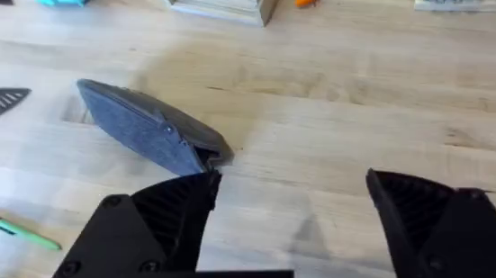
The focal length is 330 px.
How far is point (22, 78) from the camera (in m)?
0.588
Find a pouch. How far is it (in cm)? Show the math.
Pixel: (146, 128)
Endpoints: (77, 86), (219, 165)
Size in the image = √((219 − 77)² + (165 − 86)²) = 162 px
Real size ≈ 22.4 cm
Depth = focal length × real size / size in the image = 330 × 22.4 / 162 = 45.6 cm
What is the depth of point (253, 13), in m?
0.546
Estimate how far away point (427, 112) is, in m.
0.474
